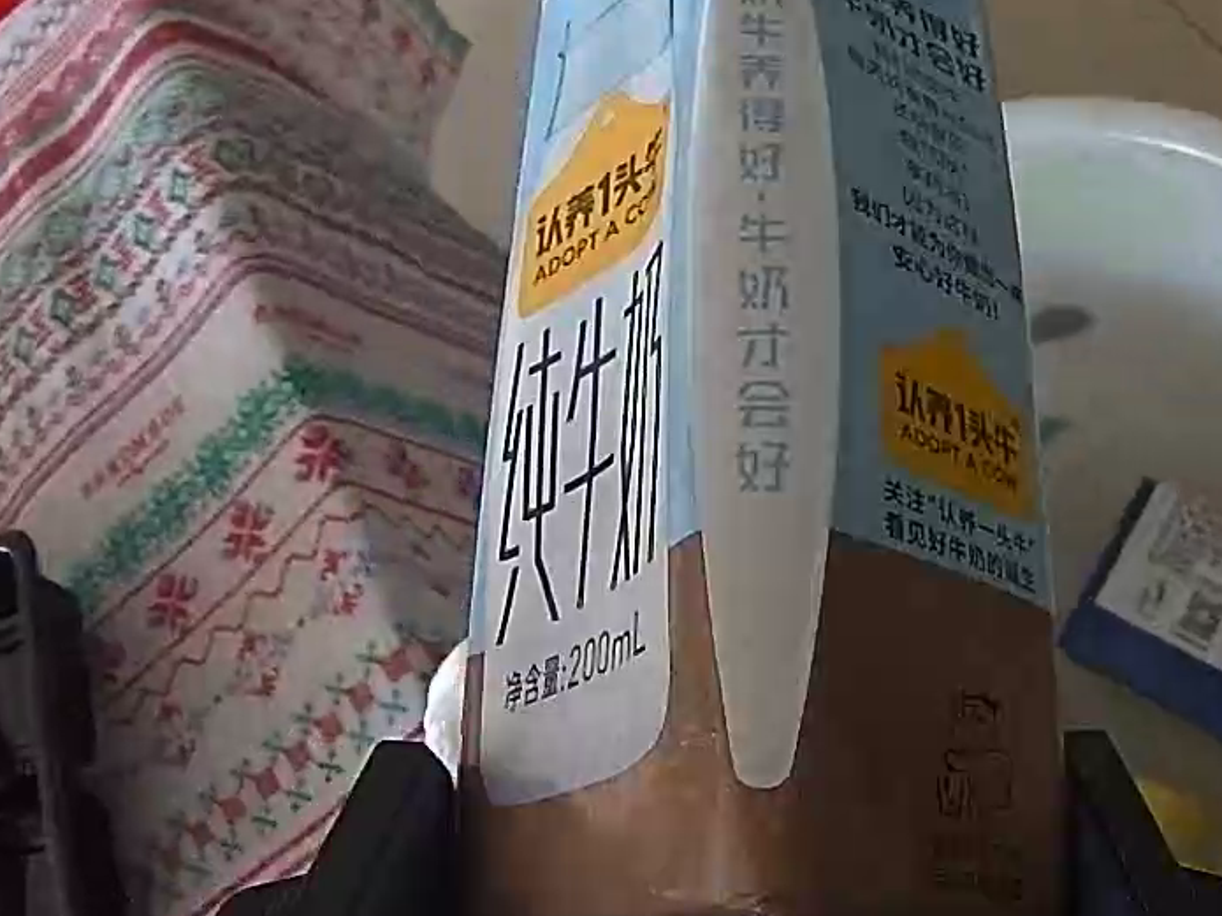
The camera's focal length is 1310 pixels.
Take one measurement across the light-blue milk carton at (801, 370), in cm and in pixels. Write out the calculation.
Real size ≈ 4.3 cm
Edge pixels: (494, 370), (1029, 370)
Size in the image = 1029 - 494 = 535 px
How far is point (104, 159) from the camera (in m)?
0.387
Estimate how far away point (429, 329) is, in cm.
39.5
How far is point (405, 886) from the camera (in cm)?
8.3
